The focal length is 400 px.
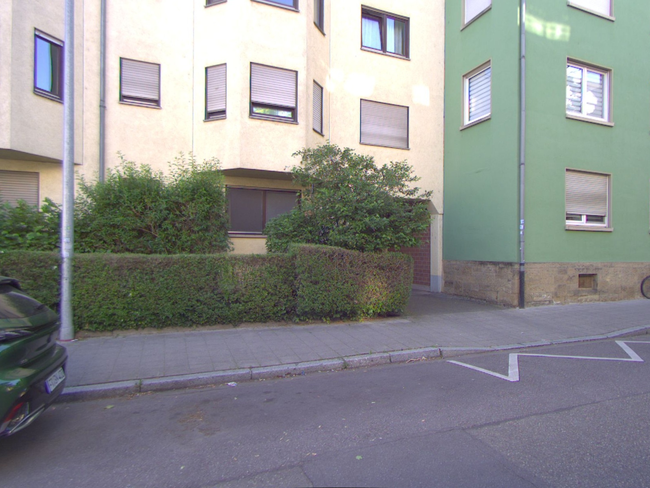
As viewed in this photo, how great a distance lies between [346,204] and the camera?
8256mm

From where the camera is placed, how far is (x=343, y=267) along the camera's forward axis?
26.1ft

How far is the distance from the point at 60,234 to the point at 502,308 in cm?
910

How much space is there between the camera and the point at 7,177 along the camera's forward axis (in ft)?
29.3

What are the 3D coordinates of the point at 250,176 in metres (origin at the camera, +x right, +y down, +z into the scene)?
(-1.97, -1.71, 10.70)

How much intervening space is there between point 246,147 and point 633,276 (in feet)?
39.3

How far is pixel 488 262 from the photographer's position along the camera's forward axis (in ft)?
35.6

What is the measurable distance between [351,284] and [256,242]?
3.79 metres

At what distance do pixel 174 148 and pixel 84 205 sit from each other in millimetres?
2899

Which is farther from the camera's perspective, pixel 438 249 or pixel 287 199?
pixel 438 249

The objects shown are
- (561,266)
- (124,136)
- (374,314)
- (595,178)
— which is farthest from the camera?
(595,178)

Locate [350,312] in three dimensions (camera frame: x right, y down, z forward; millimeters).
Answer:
(537, 1381, 8340)

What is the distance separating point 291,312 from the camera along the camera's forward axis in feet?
26.2

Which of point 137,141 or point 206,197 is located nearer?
point 206,197

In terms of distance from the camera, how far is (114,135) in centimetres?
957

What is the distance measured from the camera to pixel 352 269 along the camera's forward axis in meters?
7.96

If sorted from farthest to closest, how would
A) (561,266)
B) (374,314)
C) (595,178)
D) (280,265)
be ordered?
(595,178) → (561,266) → (374,314) → (280,265)

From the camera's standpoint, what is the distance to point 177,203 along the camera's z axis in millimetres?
8425

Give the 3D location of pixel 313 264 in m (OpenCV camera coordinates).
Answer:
(-0.21, 0.39, 7.69)

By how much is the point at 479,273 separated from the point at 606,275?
3.90 m

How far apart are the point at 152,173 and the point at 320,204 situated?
165 inches

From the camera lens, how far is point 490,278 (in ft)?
35.4

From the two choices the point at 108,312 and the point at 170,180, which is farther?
the point at 170,180
